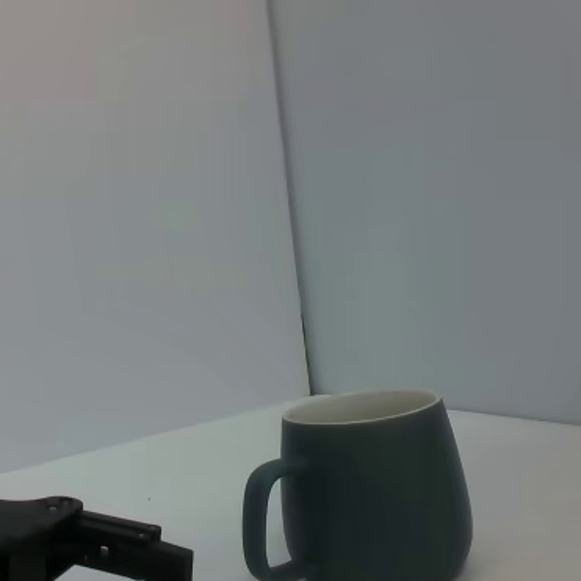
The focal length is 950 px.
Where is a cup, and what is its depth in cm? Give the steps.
Pixel: (375, 489)
Opposite edges: (245, 504), (465, 490)
Apparent size = √((465 - 245)² + (504 - 490)²) = 220 px
Actual size ≈ 11.0 cm
Distance = focal length × actual size / apparent size = 950 × 11.0 / 220 = 47.5 cm
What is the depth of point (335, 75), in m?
0.886
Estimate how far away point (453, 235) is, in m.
0.802
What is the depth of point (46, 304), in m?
0.867
